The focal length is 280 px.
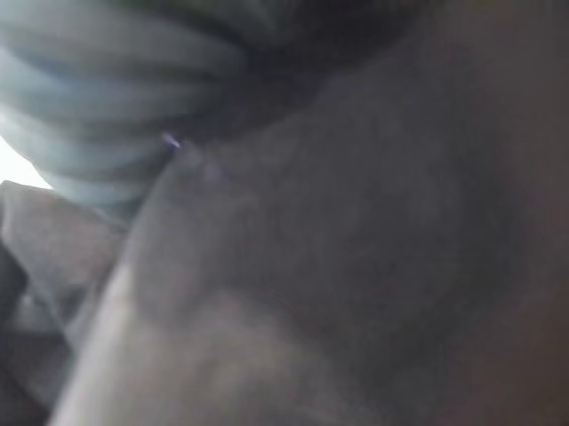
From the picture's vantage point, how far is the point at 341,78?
0.205 ft

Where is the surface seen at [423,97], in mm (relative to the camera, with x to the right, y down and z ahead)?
(33, -28, 61)

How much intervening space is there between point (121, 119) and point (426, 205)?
64 mm

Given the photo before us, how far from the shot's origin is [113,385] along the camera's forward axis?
69 millimetres

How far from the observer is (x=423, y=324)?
0.046m

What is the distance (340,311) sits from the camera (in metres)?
0.048

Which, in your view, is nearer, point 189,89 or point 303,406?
point 303,406

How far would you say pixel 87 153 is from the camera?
0.226 feet

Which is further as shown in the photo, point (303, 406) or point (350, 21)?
point (350, 21)

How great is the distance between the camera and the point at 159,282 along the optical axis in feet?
0.178

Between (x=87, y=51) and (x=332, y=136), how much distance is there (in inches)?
1.79

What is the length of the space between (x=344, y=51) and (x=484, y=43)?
0.031m

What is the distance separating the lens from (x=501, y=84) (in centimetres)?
6.0

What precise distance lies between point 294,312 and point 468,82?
0.061 meters

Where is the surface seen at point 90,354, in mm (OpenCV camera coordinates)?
(-36, 26, 57)

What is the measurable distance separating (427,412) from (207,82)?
0.076 m

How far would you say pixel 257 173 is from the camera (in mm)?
56

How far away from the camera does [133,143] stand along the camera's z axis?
67mm

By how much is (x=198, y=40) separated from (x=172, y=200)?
0.097 feet

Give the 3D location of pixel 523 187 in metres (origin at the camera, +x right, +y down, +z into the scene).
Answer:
(0.049, -0.007, 0.054)
